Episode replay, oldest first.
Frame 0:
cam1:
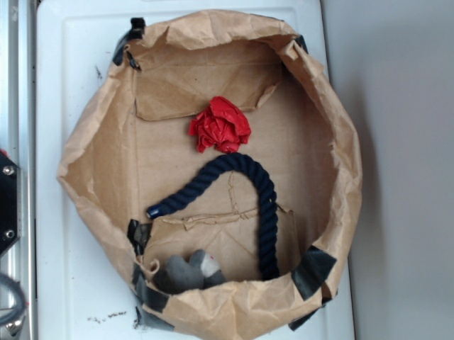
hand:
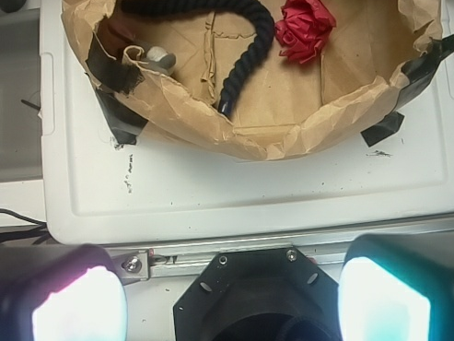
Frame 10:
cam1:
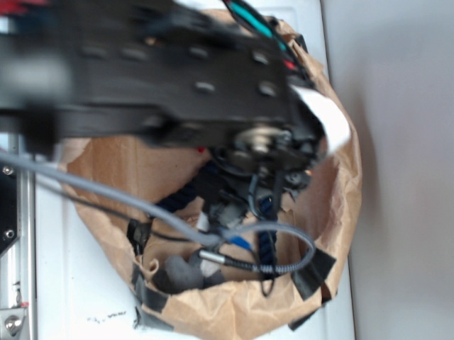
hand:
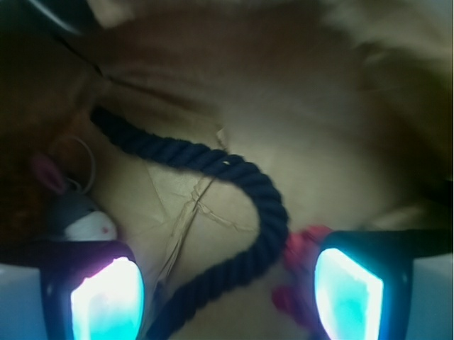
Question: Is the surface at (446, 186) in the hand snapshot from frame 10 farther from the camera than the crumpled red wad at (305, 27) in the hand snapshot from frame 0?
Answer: No.

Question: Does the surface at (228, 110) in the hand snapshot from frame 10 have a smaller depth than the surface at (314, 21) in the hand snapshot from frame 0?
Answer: Yes.

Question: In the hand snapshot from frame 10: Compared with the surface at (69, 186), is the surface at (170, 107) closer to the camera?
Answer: No.

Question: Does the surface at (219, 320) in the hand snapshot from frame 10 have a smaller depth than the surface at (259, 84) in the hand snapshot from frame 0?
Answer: Yes.

